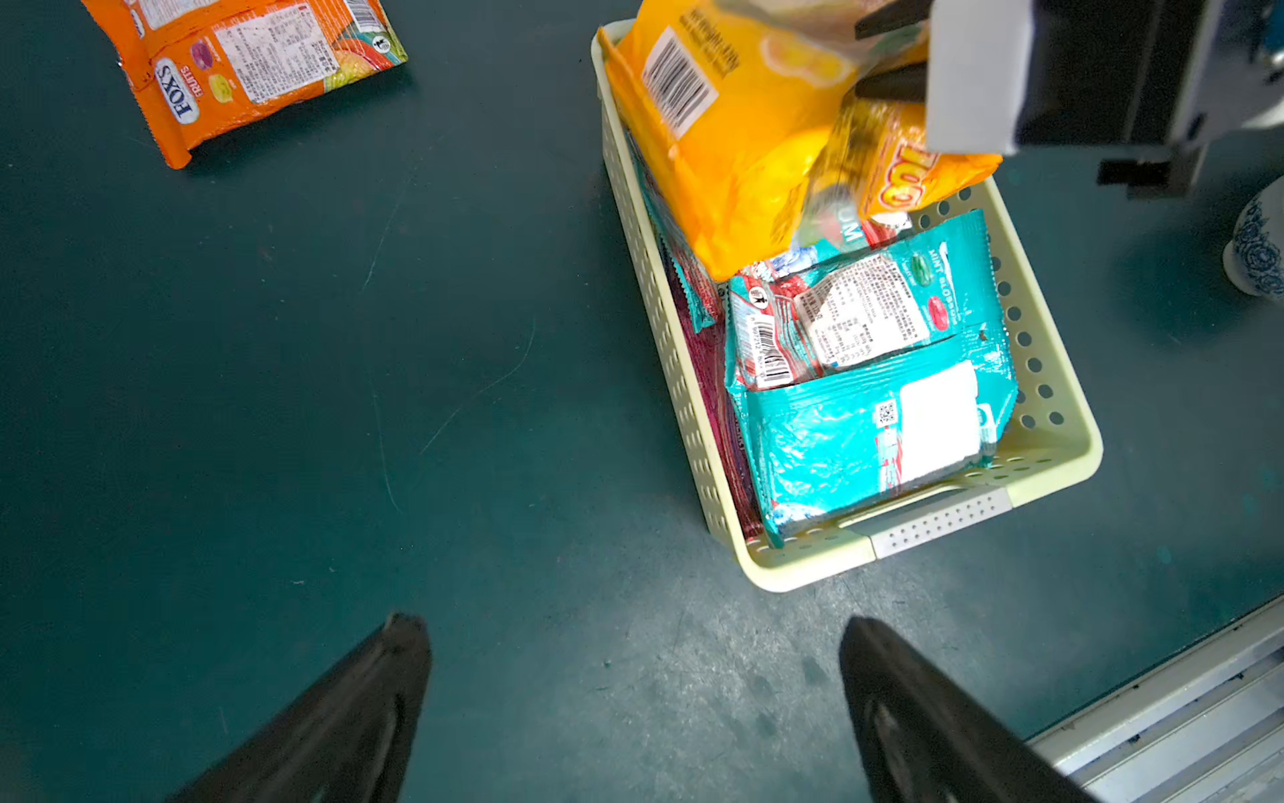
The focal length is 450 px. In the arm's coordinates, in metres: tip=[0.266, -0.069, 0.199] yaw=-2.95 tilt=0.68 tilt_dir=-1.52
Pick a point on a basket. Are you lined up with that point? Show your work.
Basket: pixel (806, 567)
Spot straight below the gripper: (600, 543)
Offset right in the picture ≈ 0.091 m
Offset up in the picture ≈ -0.003 m
Picture right, in the arm's axes = (cos(yaw), sin(yaw)) = (cos(-2.95), sin(-2.95)) = (-0.982, -0.190)
Picture up, in the arm's axes = (-sin(yaw), cos(yaw)) = (0.190, -0.982)
Move = offset right × picture right + offset up × picture up = 0.091 × (-0.982, -0.190) + (-0.003) × (0.190, -0.982) = (-0.090, -0.014) m
New position = tip + move = (0.266, -0.069) + (-0.090, -0.014) = (0.176, -0.083) m
Length of the move = √((-0.090)² + (-0.014)²) = 0.091 m
Lined up (within 0.02 m)? 0.091 ≥ 0.02, so no
